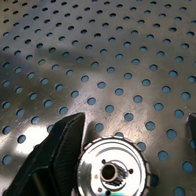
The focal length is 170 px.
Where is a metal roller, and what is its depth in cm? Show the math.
Position in the image: (113, 172)
Edge pixels: (76, 171), (149, 171)
Apparent span = 149 − 76 = 73 px
Real span ≈ 3.4 cm
Distance = focal length × real span ÷ apparent span = 170 × 3.4 ÷ 73 = 7.9 cm
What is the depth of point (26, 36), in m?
0.16
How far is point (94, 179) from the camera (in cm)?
8.0
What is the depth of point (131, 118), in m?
0.11
